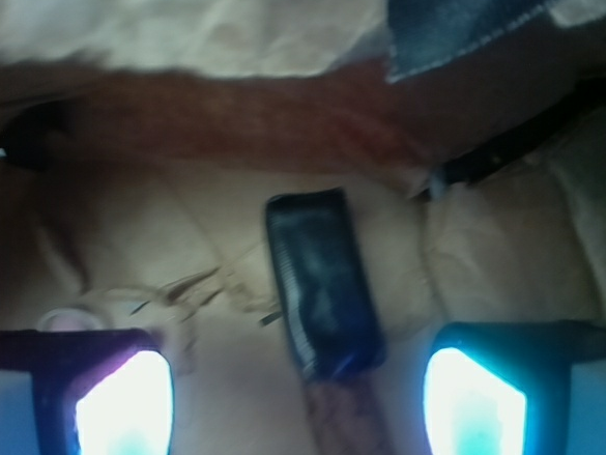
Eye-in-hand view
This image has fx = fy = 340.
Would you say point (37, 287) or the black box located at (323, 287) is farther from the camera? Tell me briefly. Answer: That's point (37, 287).
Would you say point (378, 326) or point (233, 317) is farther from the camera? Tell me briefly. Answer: That's point (233, 317).
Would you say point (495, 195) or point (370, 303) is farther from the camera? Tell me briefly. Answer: That's point (495, 195).
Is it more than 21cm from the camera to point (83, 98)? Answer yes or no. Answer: no
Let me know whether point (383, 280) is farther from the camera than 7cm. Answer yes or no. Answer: yes
